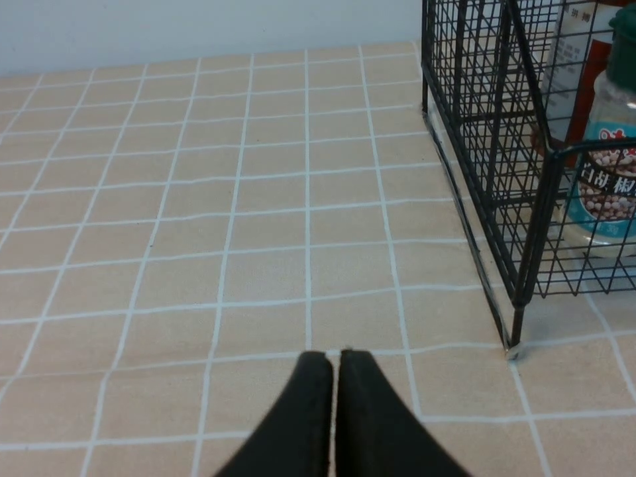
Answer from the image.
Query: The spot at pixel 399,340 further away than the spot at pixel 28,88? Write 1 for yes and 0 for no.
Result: 0
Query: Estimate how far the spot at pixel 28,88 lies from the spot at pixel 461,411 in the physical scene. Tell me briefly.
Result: About 47.2 cm.
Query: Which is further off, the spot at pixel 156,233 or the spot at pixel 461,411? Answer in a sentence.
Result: The spot at pixel 156,233, it's more distant.
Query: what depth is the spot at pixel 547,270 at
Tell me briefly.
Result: About 31.9 cm from the camera.
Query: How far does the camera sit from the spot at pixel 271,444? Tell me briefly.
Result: Roughly 8.1 cm from the viewpoint.
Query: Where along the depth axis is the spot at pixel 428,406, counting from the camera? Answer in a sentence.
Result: I'd say 26.5 cm.
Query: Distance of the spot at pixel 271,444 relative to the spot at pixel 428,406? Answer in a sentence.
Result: I get 19.7 cm.
